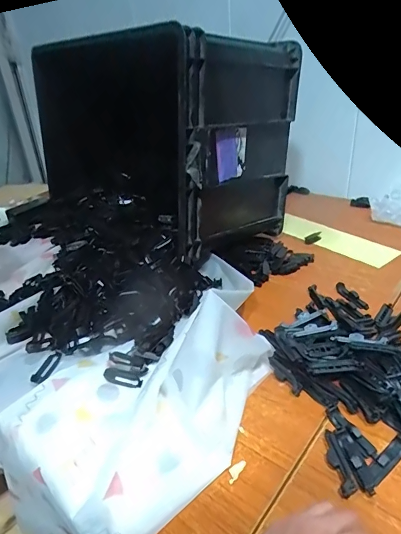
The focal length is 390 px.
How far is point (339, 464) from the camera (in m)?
0.435
